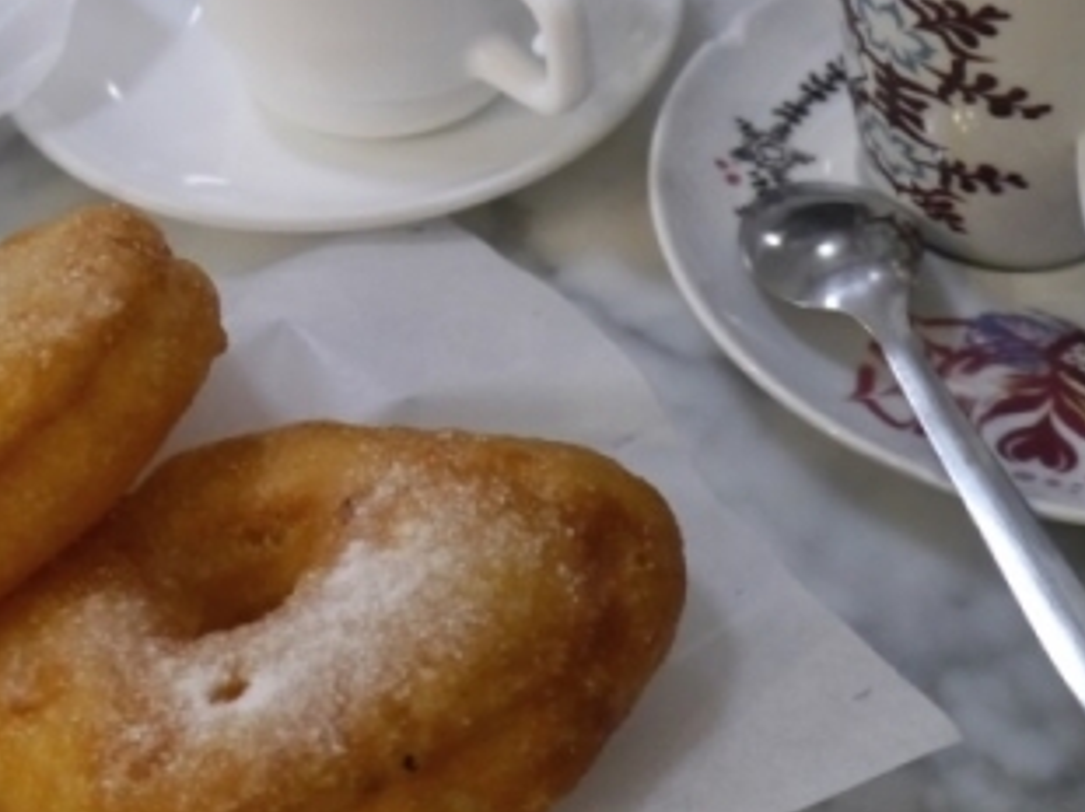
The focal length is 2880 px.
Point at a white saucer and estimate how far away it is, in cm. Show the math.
Pixel: (309, 180)
Opposite edges: (15, 117), (673, 40)
Apparent size = √((673 - 15)² + (117 - 40)²) = 662 px
True size ≈ 12.2 cm
Depth = focal length × true size / apparent size = 2880 × 12.2 / 662 = 53.1 cm
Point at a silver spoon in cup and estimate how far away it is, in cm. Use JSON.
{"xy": [1041, 579], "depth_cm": 42.6}
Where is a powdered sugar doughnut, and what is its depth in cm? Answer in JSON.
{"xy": [313, 677], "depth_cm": 39.1}
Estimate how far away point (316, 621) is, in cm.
40.0
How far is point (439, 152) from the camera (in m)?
0.523
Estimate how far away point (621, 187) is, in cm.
52.3
